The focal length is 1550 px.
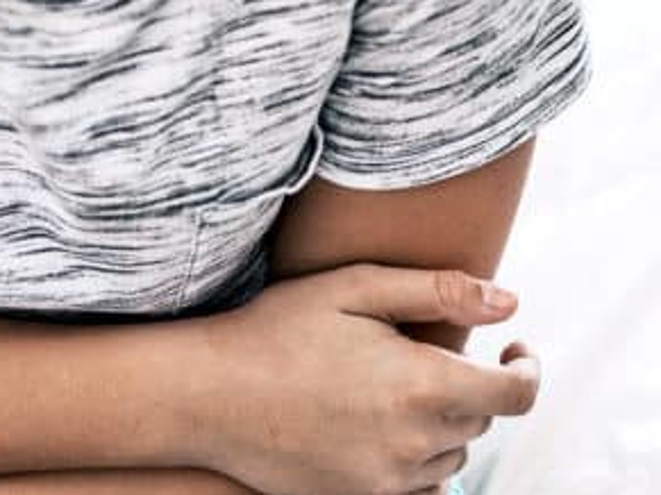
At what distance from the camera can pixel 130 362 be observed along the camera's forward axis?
71 centimetres

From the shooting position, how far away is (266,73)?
0.64 meters

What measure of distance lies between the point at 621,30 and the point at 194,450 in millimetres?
570

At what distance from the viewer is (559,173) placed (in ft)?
3.47

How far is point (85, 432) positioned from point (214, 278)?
0.32ft

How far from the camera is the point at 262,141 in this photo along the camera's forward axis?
66cm

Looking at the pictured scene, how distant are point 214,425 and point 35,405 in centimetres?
8

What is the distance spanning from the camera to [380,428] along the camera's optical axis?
70 cm

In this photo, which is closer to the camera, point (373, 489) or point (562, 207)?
point (373, 489)

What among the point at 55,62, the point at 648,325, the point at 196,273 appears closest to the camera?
the point at 55,62

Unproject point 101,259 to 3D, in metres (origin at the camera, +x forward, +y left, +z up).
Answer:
(0.69, 0.10, -0.01)

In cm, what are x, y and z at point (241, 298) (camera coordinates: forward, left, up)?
(79, 5, -3)

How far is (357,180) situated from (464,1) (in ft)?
0.32

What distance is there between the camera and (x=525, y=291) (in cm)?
97

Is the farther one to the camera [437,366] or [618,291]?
[618,291]

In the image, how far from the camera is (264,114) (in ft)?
2.15

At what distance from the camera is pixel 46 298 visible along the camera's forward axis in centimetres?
72

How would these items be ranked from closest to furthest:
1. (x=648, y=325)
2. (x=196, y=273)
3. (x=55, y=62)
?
(x=55, y=62), (x=196, y=273), (x=648, y=325)

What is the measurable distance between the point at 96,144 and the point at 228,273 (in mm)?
136

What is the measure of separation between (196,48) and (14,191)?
0.10m

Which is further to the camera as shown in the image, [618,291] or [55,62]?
[618,291]

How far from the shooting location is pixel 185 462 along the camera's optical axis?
2.38ft

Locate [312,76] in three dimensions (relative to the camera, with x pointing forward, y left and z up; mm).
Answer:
(650, 8, 71)
